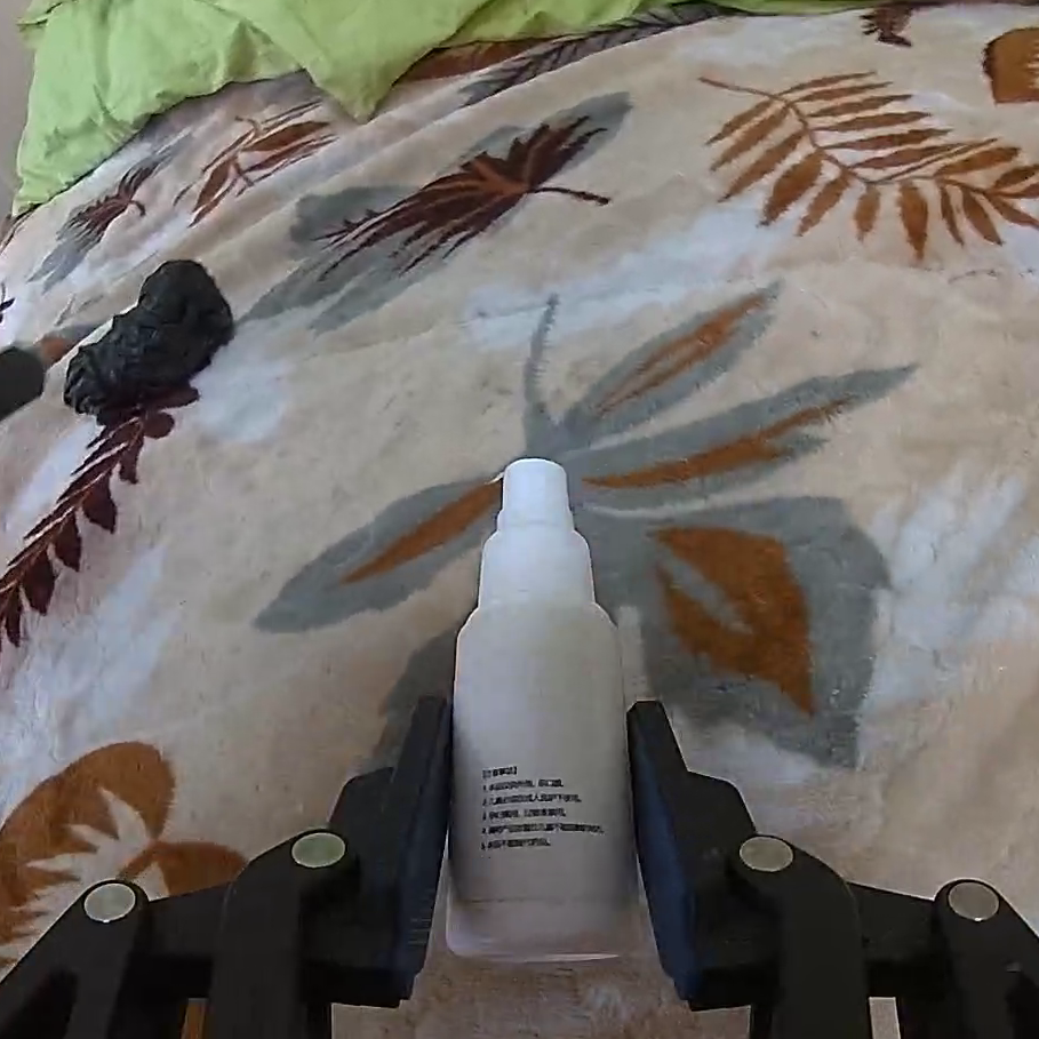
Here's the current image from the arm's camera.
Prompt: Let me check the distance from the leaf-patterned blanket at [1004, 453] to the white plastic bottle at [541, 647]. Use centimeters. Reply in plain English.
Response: Straight-line distance, the leaf-patterned blanket at [1004, 453] to the white plastic bottle at [541, 647]: 12.3 cm.

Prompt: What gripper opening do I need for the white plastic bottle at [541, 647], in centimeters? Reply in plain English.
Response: Width-wise, the white plastic bottle at [541, 647] comes in at 2.7 cm.

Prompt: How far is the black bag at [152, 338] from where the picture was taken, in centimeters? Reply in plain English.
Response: The black bag at [152, 338] has a depth from the camera of 22.8 cm.

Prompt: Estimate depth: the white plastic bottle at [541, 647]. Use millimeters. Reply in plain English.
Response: Looking through the camera, the white plastic bottle at [541, 647] is about 111 mm away.

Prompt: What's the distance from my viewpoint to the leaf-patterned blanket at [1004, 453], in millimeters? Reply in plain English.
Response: The camera sees the leaf-patterned blanket at [1004, 453] at a depth of 142 mm.

